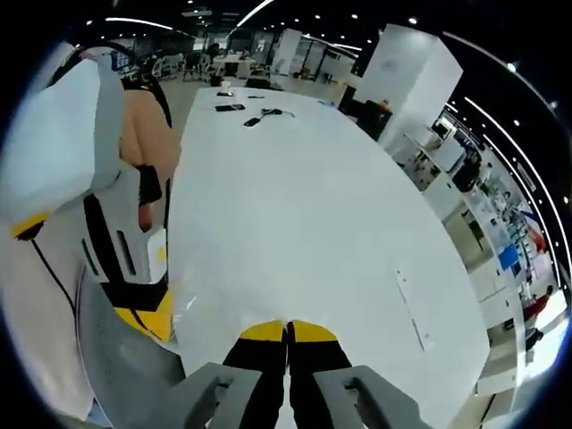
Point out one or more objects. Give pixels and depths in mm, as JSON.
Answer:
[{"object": "bag", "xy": [207, 296], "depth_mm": 334}, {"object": "thin strip", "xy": [414, 312], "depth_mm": 430}]

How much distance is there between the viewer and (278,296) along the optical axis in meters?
0.376

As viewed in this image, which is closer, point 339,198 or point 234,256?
point 234,256

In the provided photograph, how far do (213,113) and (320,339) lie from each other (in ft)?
3.379

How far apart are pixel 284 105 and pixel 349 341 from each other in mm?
1308

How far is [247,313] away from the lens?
1.108ft

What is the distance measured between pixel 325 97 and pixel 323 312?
4867 mm

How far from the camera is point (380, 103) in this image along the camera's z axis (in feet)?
6.861

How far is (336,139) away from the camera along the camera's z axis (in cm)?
92.2

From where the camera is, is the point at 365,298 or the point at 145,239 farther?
the point at 365,298

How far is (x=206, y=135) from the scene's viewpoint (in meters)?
0.646

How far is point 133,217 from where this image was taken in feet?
0.223

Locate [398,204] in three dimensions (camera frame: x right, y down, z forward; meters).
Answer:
(0.489, -0.111, 0.724)

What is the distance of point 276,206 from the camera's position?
1.697 ft

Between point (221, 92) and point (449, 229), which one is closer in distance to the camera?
point (221, 92)

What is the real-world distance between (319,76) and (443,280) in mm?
6368

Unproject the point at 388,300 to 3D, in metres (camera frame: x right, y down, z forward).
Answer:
(0.274, 0.193, 0.434)

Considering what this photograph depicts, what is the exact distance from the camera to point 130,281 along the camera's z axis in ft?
0.255
